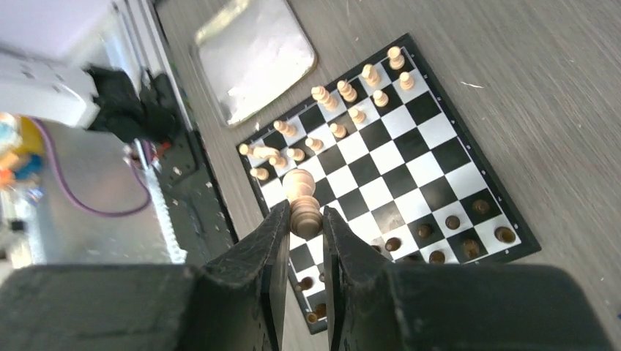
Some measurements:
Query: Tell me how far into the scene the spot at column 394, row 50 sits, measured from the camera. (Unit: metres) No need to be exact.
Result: 0.36
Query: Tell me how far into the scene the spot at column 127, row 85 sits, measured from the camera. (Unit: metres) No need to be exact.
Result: 0.46
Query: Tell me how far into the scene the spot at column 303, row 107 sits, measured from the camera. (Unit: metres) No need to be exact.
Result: 0.43
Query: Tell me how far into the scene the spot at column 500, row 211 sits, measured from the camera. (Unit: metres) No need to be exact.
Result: 0.33
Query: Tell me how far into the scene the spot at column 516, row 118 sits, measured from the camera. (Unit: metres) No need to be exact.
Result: 0.35
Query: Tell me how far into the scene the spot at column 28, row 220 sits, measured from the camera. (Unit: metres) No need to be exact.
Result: 0.69
